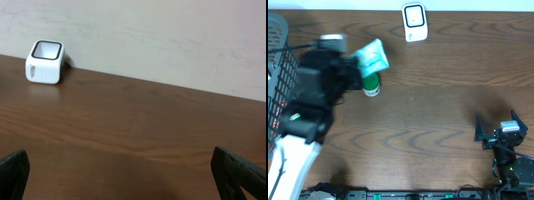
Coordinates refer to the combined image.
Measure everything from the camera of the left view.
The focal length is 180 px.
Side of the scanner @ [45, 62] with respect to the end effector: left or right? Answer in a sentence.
To bring the tool in line with the scanner @ [45, 62], nudge it left.
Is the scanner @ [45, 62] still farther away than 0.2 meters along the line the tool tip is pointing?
Yes
